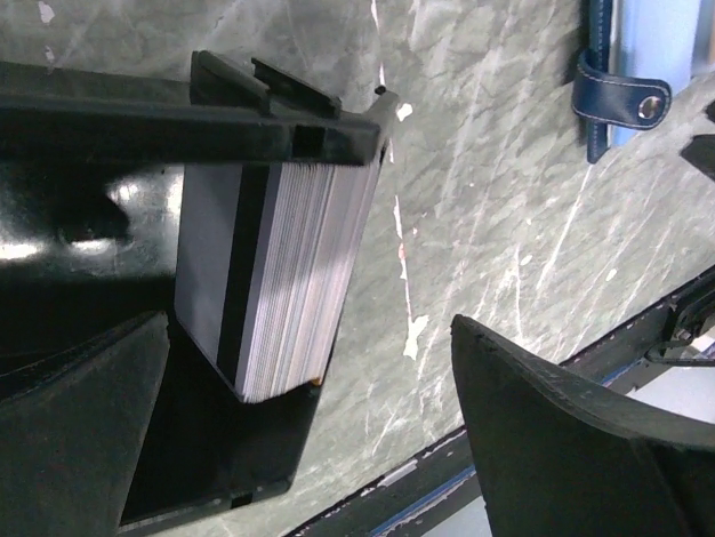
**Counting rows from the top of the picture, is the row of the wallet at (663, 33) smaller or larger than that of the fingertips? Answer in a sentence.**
The row number is smaller for the wallet at (663, 33).

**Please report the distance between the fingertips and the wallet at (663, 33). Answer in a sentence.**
The separation between the fingertips and the wallet at (663, 33) measures 21.7 cm.

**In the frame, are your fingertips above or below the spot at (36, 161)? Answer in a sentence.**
In the frame, the fingertips are below the spot at (36, 161).

